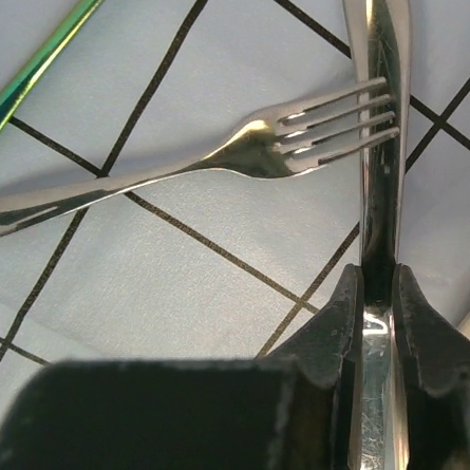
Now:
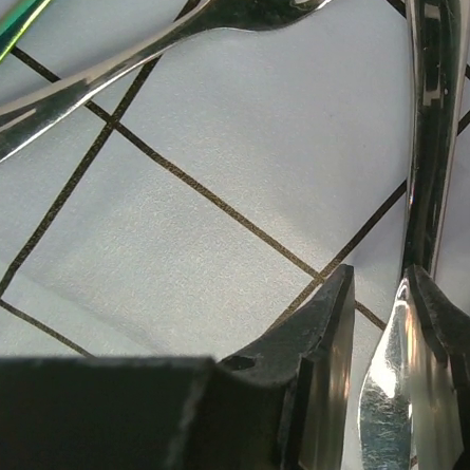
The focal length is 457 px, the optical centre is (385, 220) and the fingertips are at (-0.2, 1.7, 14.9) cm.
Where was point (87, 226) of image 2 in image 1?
[85, 270]
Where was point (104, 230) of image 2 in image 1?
[101, 273]
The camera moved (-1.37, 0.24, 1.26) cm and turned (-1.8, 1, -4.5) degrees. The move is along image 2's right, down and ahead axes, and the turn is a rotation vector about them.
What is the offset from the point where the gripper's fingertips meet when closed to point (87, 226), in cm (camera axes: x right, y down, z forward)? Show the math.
In image 1: (85, 270)
Lens distortion: small
With the camera's turn undone = (85, 270) rotated by (1.8, -1, 4.5) degrees = (72, 232)
Shift in x = 72 - 87 = -15 px
Pixels from centre = 72 - 385 = -313 px
Depth = (focal length * move right - pixels from centre * move ahead) / shift = (457 * (-1.37) - (-313) * 1.26) / (-15) = (-626.09 - (-394.38)) / (-15) = -231.71 / (-15) = 15.4 cm
Right of the camera = (x - centre x) * depth / focal length = (87 - 385) * 15.4 / 457 = -10.0 cm
Down from the camera = (y - centre y) * depth / focal length = (226 - 220) * 15.4 / 457 = 0.2 cm
From the fingertips = (right, down, depth) - fingertips = (-10.0, 0.2, 15.4) - (-0.2, 1.7, 14.9) = (-9.8, -1.5, 0.5) cm
Between the fingers? no
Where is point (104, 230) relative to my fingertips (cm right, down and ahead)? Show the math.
In image 1: (101, 273)
Lens distortion: small
With the camera's turn undone = (101, 273) rotated by (1.8, -1, 4.5) degrees = (88, 236)
Shift in x = 88 - 104 = -16 px
Pixels from centre = 88 - 385 = -297 px
Depth = (focal length * move right - pixels from centre * move ahead) / shift = (457 * (-1.37) - (-297) * 1.26) / (-16) = (-626.09 - (-374.22)) / (-16) = -251.87 / (-16) = 15.7 cm
Right of the camera = (x - centre x) * depth / focal length = (104 - 385) * 15.7 / 457 = -9.7 cm
Down from the camera = (y - centre y) * depth / focal length = (230 - 220) * 15.7 / 457 = 0.3 cm
From the fingertips = (right, down, depth) - fingertips = (-9.7, 0.3, 15.7) - (-0.2, 1.7, 14.9) = (-9.5, -1.4, 0.8) cm
Between the fingers? no
